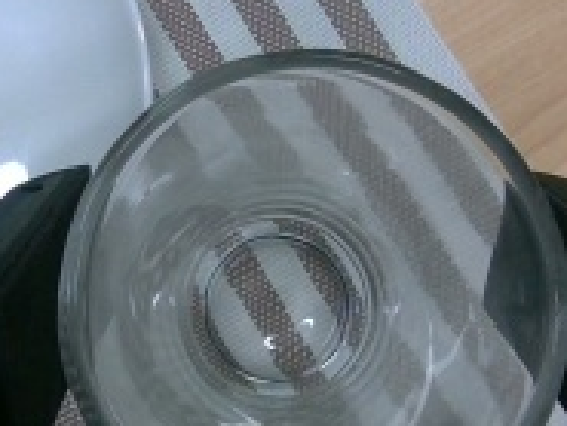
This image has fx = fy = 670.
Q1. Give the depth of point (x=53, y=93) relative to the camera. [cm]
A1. About 19.7 cm

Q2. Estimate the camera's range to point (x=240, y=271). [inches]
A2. About 7.3 in

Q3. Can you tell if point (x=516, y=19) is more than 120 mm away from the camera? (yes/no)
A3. Yes

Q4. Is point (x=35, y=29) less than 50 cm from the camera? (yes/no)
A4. Yes

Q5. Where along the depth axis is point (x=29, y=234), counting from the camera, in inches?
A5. About 3.2 in

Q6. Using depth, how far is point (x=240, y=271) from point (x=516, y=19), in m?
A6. About 0.114 m

